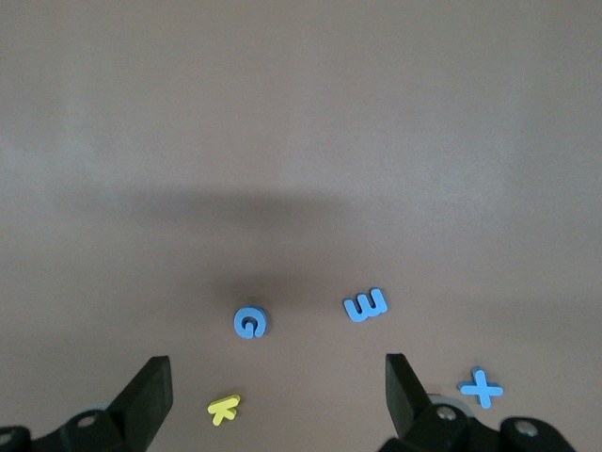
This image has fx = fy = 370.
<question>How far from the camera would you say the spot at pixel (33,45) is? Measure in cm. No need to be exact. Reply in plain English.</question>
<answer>The camera is separated from the spot at pixel (33,45) by 36 centimetres.</answer>
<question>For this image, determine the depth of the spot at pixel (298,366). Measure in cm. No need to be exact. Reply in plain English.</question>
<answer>By my estimate, the spot at pixel (298,366) is 36 centimetres from the camera.</answer>
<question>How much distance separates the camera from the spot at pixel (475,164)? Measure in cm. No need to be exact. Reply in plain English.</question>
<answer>The estimated depth of the spot at pixel (475,164) from the camera is 33 centimetres.</answer>
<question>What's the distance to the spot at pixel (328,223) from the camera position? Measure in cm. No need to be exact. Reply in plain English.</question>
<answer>The spot at pixel (328,223) is at a depth of 35 centimetres.</answer>
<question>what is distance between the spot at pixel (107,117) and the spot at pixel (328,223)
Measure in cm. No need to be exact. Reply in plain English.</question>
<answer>The 3D distance between the spot at pixel (107,117) and the spot at pixel (328,223) comes to 24 centimetres.</answer>
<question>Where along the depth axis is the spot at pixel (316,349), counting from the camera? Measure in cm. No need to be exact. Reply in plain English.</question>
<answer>The estimated depth of the spot at pixel (316,349) from the camera is 36 centimetres.</answer>
